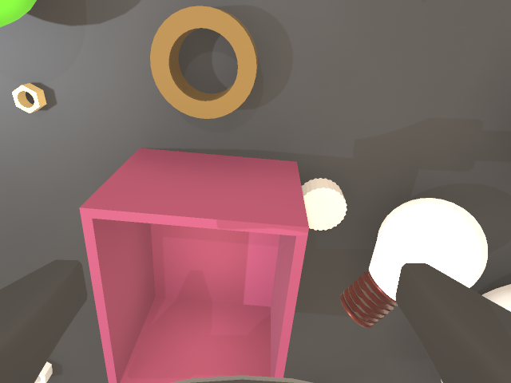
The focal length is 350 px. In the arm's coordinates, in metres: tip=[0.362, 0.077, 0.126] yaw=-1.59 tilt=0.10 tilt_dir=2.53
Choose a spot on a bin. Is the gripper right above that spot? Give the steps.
Bin: pixel (196, 274)
Going straight down, the gripper lands at: (256, 153)
Gap right in the image ≈ -0.038 m
Gap up in the image ≈ -0.088 m
Image right, in the arm's axes = (cos(yaw), sin(yaw)) = (cos(-1.59), sin(-1.59)) = (-0.019, -1.000)
Image up, in the arm's axes = (-sin(yaw), cos(yaw)) = (1.000, -0.019)
Move = gap right × image right + gap up × image up = -0.038 × (-0.019, -1.000) + (-0.088) × (1.000, -0.019) = (-0.087, 0.040) m
Target = tip + move = (0.362, 0.077) + (-0.087, 0.040) = (0.275, 0.117) m
Length of the move = √((-0.087)² + 0.040²) = 0.096 m
Lined up (within 0.02 m)? 0.096 ≥ 0.02, so no
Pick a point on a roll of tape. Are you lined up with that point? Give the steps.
Roll of tape: pixel (172, 73)
Going straight down, the gripper lands at: (256, 153)
Gap right in the image ≈ -0.041 m
Gap up in the image ≈ 0.044 m
Image right, in the arm's axes = (cos(yaw), sin(yaw)) = (cos(-1.59), sin(-1.59)) = (-0.019, -1.000)
Image up, in the arm's axes = (-sin(yaw), cos(yaw)) = (1.000, -0.019)
Move = gap right × image right + gap up × image up = -0.041 × (-0.019, -1.000) + 0.044 × (1.000, -0.019) = (0.045, 0.040) m
Target = tip + move = (0.362, 0.077) + (0.045, 0.040) = (0.407, 0.117) m
Length of the move = √(0.045² + 0.040²) = 0.060 m
Lined up (within 0.02 m)? 0.060 ≥ 0.02, so no
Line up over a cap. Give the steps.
Cap: pixel (323, 203)
Going straight down, the gripper lands at: (256, 153)
Gap right in the image ≈ 0.038 m
Gap up in the image ≈ -0.023 m
Image right, in the arm's axes = (cos(yaw), sin(yaw)) = (cos(-1.59), sin(-1.59)) = (-0.019, -1.000)
Image up, in the arm's axes = (-sin(yaw), cos(yaw)) = (1.000, -0.019)
Move = gap right × image right + gap up × image up = 0.038 × (-0.019, -1.000) + (-0.023) × (1.000, -0.019) = (-0.024, -0.038) m
Target = tip + move = (0.362, 0.077) + (-0.024, -0.038) = (0.338, 0.039) m
Length of the move = √((-0.024)² + (-0.038)²) = 0.045 m
Lined up before the move (within 0.02 m)? 0.045 ≥ 0.02, so no
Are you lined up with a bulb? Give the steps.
Bulb: pixel (417, 242)
Going straight down, the gripper lands at: (256, 153)
Gap right in the image ≈ 0.081 m
Gap up in the image ≈ -0.026 m
Image right, in the arm's axes = (cos(yaw), sin(yaw)) = (cos(-1.59), sin(-1.59)) = (-0.019, -1.000)
Image up, in the arm's axes = (-sin(yaw), cos(yaw)) = (1.000, -0.019)
Move = gap right × image right + gap up × image up = 0.081 × (-0.019, -1.000) + (-0.026) × (1.000, -0.019) = (-0.028, -0.081) m
Target = tip + move = (0.362, 0.077) + (-0.028, -0.081) = (0.334, -0.004) m
Length of the move = √((-0.028)² + (-0.081)²) = 0.086 m
Lined up (within 0.02 m)? 0.086 ≥ 0.02, so no
